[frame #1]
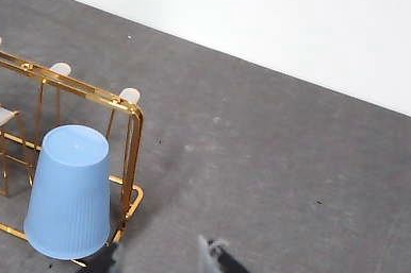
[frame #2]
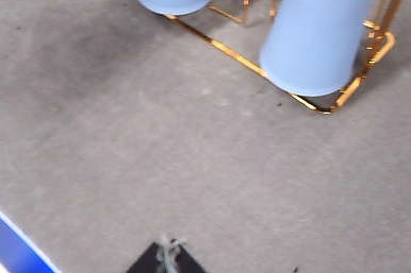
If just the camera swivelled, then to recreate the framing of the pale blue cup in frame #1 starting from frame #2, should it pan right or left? Right
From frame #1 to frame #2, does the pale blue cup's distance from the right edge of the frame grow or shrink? Shrink
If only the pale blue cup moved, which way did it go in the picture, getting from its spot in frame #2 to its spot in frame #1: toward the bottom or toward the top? Toward the bottom
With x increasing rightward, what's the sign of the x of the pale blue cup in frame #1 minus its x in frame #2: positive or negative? Negative
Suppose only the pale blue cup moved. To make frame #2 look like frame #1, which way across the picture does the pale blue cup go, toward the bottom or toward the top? Toward the bottom
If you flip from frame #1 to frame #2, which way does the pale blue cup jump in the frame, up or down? Up
